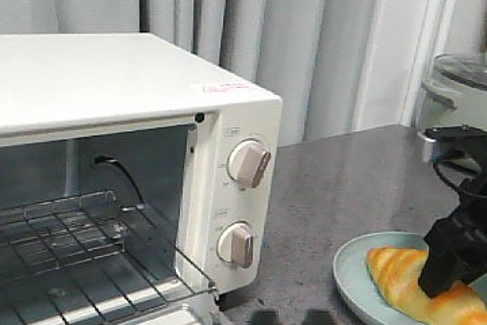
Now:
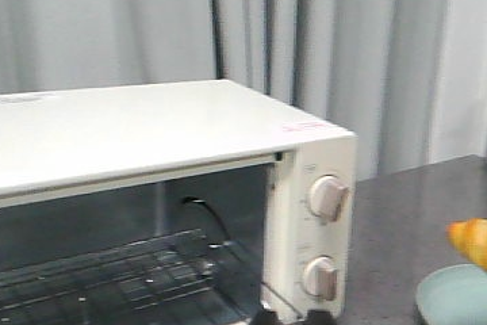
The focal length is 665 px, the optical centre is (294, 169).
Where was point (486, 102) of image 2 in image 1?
[414, 71]
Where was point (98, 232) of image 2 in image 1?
[0, 189]
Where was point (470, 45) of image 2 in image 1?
[402, 12]
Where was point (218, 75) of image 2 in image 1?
[141, 27]
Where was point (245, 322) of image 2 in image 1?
[154, 290]
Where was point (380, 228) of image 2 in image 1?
[302, 194]
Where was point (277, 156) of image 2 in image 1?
[199, 117]
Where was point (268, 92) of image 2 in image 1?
[194, 49]
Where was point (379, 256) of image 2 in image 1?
[299, 223]
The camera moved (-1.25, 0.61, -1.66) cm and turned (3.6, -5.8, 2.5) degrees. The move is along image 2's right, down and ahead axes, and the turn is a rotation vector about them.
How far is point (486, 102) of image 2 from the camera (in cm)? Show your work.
Match in image 1: (414, 71)
Lens distortion: small
Without the rotation = (414, 71) rotated by (-3.6, 5.8, -2.5) degrees = (480, 105)
Parallax in x = 480 − 486 = -6 px, too small to triangulate
Estimated depth ≈ 114.7 cm
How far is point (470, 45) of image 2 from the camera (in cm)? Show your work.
Match in image 1: (402, 12)
Lens distortion: small
Without the rotation = (402, 12) rotated by (-3.6, 5.8, -2.5) degrees = (464, 47)
Parallax in x = 464 − 470 = -6 px, too small to triangulate
Estimated depth ≈ 109.0 cm
